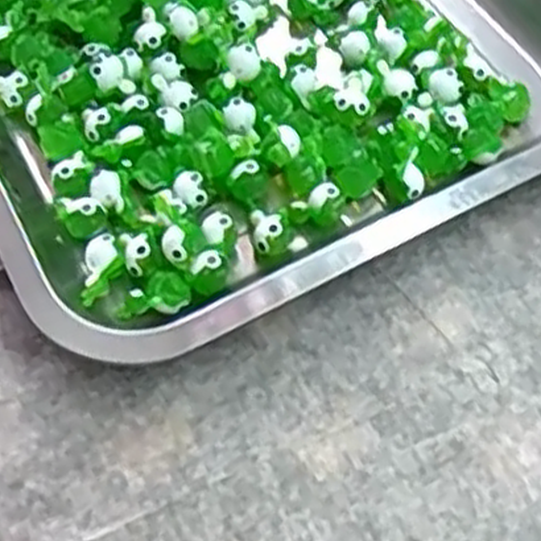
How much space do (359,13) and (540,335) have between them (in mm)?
164

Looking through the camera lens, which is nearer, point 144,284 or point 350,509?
point 350,509

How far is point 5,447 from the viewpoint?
0.315m

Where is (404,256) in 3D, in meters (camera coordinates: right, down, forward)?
(0.051, -0.005, 0.350)

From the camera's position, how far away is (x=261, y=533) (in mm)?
298

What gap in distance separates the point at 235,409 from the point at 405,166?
11.1 cm

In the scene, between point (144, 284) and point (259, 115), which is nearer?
point (144, 284)

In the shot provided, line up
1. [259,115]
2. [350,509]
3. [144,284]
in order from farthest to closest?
[259,115] > [144,284] > [350,509]

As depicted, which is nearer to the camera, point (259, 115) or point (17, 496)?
point (17, 496)

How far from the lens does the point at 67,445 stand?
315 mm

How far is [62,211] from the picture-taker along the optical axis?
352 mm

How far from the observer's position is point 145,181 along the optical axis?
0.358 m

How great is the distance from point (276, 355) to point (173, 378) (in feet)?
0.121

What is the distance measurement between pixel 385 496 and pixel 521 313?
0.280ft

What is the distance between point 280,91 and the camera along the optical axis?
378 millimetres

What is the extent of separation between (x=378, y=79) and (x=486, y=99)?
45 mm

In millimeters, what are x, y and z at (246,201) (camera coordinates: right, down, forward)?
(-9, -27, 360)

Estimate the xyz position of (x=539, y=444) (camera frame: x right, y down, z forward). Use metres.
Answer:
(0.089, 0.057, 0.311)

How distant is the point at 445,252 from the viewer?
353 mm

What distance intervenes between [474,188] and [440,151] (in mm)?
29

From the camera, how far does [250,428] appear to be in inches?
12.50

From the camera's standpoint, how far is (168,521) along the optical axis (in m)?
0.298

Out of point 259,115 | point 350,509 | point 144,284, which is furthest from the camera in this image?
point 259,115
